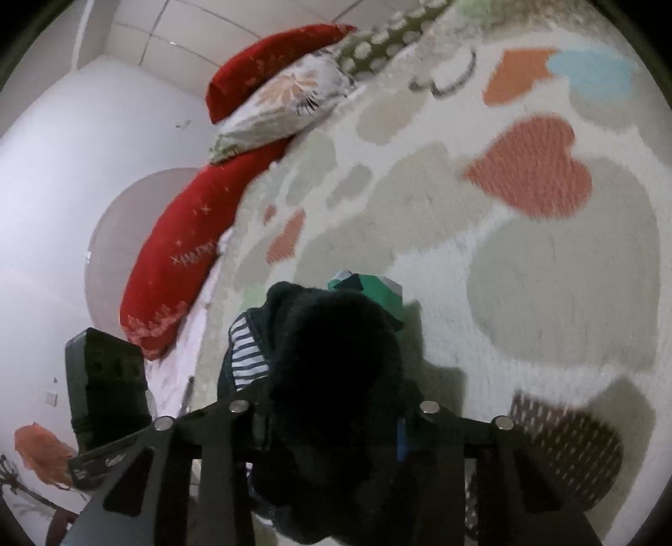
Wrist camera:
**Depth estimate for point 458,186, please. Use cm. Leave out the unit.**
15.3

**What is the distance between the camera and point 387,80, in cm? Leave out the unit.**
32.9

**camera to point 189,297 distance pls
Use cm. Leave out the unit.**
75.1

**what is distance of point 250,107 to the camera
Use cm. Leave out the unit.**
53.4

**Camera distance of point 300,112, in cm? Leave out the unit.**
49.6

